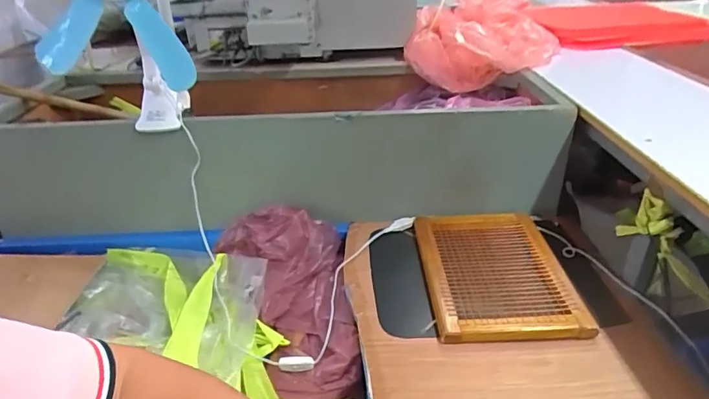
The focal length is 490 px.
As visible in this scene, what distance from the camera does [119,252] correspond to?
38.06 inches

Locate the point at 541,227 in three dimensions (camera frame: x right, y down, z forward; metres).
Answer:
(0.381, 0.056, 0.999)

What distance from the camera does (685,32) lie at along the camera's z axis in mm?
1371

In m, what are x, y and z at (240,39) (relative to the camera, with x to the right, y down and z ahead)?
(-0.302, -0.424, 1.303)

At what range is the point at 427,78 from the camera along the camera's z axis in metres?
1.208

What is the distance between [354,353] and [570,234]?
49.9cm

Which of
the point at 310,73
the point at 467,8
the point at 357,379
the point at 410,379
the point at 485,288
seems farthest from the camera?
the point at 467,8

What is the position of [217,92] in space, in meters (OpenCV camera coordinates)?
(-0.345, -0.269, 1.238)

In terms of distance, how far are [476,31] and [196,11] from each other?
2.889ft

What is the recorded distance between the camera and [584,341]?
739 mm

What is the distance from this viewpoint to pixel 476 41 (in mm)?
1231

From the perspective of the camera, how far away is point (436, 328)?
0.774 metres

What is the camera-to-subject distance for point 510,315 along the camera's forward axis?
0.765 meters

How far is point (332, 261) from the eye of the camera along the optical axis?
960mm

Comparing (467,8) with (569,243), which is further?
(467,8)

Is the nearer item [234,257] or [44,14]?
[234,257]

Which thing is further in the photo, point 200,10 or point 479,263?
point 200,10

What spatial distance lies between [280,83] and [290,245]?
0.478 meters

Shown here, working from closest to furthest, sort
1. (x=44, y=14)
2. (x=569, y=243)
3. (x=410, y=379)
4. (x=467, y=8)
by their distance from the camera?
(x=410, y=379), (x=569, y=243), (x=44, y=14), (x=467, y=8)

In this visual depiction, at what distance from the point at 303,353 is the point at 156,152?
47.9cm

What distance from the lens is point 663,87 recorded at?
1.063 metres

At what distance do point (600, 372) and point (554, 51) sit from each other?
0.867 m

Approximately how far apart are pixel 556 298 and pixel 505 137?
0.340 metres
